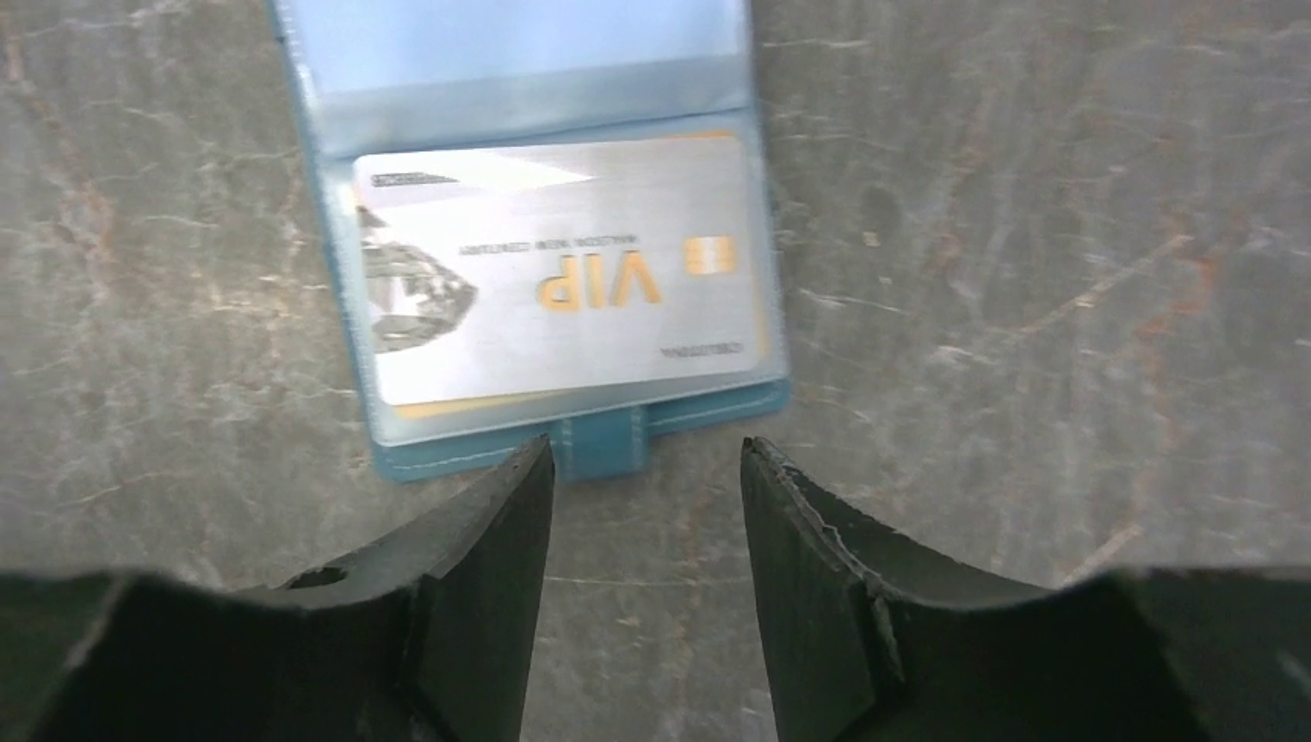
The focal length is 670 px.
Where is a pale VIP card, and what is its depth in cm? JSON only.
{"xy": [561, 277], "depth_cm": 14.7}
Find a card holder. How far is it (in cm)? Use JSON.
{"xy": [421, 78], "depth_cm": 13.9}
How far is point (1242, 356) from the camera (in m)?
0.201
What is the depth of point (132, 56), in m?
0.139
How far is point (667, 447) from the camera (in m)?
0.176
